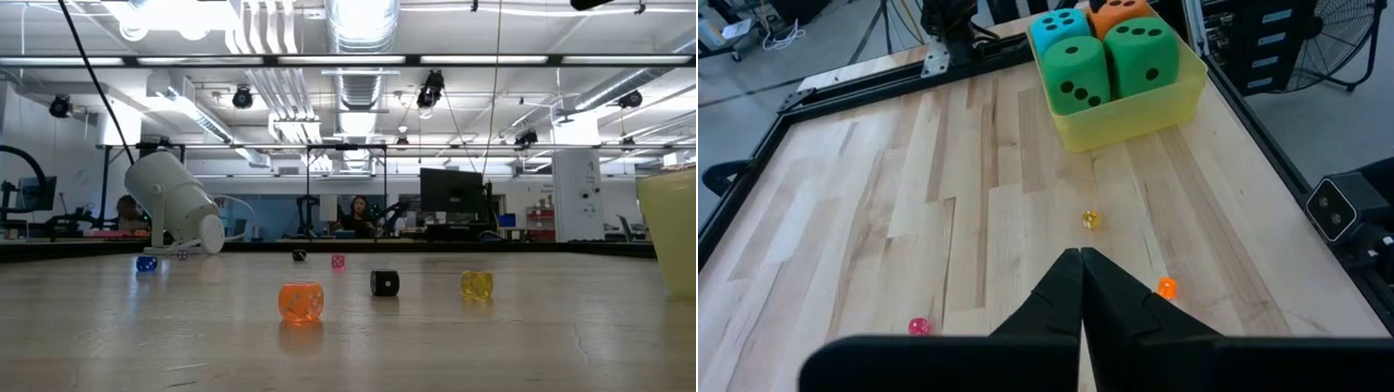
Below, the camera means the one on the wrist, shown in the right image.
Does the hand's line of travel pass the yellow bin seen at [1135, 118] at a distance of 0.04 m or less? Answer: no
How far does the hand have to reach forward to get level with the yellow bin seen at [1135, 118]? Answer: 33 cm
